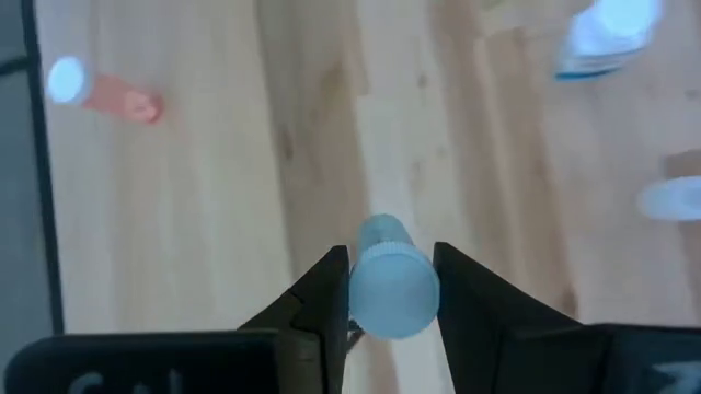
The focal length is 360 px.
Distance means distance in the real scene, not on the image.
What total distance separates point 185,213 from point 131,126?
0.08 m

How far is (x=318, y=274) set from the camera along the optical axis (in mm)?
84

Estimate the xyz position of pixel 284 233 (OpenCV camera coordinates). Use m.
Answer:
(-0.046, 0.021, 0.232)

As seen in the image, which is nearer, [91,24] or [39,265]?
[91,24]

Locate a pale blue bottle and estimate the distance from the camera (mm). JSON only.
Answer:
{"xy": [391, 287], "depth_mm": 102}

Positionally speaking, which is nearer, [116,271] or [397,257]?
[397,257]

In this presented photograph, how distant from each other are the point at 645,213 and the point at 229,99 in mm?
358

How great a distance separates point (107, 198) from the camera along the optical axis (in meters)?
0.27

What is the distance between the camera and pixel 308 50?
39.3 cm

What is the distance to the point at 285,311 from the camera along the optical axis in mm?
66

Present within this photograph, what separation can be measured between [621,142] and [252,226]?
324 mm

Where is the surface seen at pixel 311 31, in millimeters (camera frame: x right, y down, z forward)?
(-47, -189, 393)

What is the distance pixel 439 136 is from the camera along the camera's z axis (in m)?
0.35

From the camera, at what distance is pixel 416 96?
1.185 feet

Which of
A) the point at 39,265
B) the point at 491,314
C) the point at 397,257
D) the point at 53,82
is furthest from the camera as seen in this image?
the point at 39,265

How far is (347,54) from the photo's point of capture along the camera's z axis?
0.38m

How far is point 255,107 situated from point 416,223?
0.19 meters

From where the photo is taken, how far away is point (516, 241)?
0.33 m
